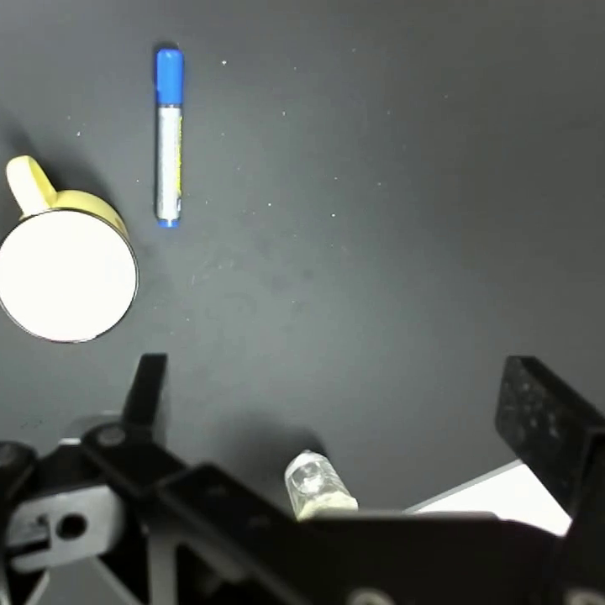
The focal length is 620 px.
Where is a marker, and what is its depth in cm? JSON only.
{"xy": [169, 57], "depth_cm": 43.7}
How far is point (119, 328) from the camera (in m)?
0.524
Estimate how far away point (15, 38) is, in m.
0.431
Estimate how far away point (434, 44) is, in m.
0.479
